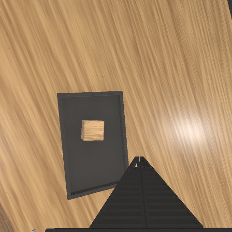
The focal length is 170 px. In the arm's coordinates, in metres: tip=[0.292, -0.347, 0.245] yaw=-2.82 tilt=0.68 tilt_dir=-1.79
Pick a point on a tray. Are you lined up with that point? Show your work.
Tray: at (93, 156)
Where the gripper would land if lowered vertically: (98, 137)
Offset right in the picture ≈ -0.003 m
Offset up in the picture ≈ -0.041 m
Picture right, in the arm's axes = (cos(yaw), sin(yaw)) = (cos(-2.82), sin(-2.82)) = (-0.949, -0.316)
Picture up, in the arm's axes = (-sin(yaw), cos(yaw)) = (0.316, -0.949)
Move = offset right * picture right + offset up * picture up = -0.003 * (-0.949, -0.316) + (-0.041) * (0.316, -0.949) = (-0.010, 0.040) m
Goal = tip + move = (0.292, -0.347) + (-0.010, 0.040) = (0.282, -0.307) m
Distance to move = sqrt((-0.010)^2 + 0.040^2) = 0.041 m
Lined up (within 0.02 m)? 0.041 >= 0.02, so no
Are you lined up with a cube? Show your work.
Cube: at (92, 130)
Where the gripper would land if lowered vertically: (98, 137)
Offset right in the picture ≈ -0.010 m
Offset up in the picture ≈ 0.014 m
Picture right, in the arm's axes = (cos(yaw), sin(yaw)) = (cos(-2.82), sin(-2.82)) = (-0.949, -0.316)
Picture up, in the arm's axes = (-sin(yaw), cos(yaw)) = (0.316, -0.949)
Move = offset right * picture right + offset up * picture up = -0.010 * (-0.949, -0.316) + 0.014 * (0.316, -0.949) = (0.014, -0.010) m
Goal = tip + move = (0.292, -0.347) + (0.014, -0.010) = (0.306, -0.357) m
Distance to move = sqrt(0.014^2 + (-0.010)^2) = 0.017 m
Lined up (within 0.02 m)? 0.017 < 0.02, so yes
